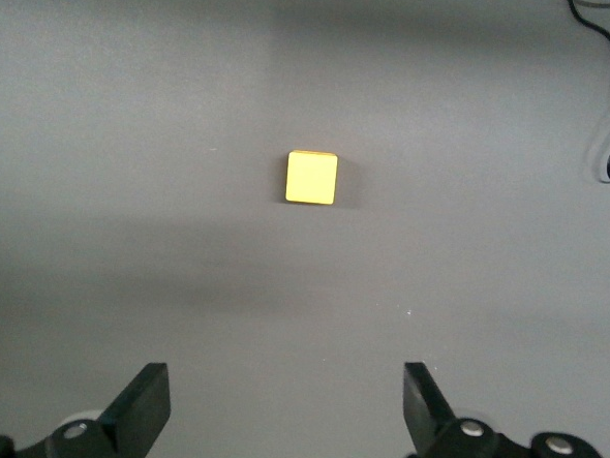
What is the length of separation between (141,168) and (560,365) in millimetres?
586

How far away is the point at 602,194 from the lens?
1.532 ft

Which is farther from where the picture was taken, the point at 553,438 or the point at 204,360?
the point at 204,360

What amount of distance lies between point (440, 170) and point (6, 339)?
1.955ft

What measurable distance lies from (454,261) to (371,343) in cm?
14.8

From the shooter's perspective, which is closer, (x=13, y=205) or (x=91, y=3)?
(x=91, y=3)

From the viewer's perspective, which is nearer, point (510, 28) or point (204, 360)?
point (510, 28)

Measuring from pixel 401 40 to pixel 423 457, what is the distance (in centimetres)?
43.8

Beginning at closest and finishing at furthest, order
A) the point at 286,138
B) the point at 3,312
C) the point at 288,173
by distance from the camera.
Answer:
the point at 288,173
the point at 286,138
the point at 3,312

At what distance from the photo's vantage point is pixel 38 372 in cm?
53.2

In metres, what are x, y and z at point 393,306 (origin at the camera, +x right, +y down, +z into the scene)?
(0.111, 0.098, 0.502)

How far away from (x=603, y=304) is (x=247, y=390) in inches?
18.48

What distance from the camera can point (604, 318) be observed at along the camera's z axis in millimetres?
501

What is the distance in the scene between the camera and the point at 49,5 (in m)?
0.433

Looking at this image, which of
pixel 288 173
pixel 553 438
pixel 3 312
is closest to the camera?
pixel 553 438

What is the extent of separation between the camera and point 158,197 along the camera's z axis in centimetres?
47.7

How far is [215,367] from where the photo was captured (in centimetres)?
52.6

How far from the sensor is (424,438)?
0.398ft

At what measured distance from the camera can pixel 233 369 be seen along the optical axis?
0.526m

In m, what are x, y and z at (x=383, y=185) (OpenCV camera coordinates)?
(0.091, -0.051, 0.469)

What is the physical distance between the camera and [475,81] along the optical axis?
44.3 centimetres

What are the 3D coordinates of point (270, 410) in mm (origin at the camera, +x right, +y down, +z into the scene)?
(-47, 248, 539)

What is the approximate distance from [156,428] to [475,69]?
45.7 cm
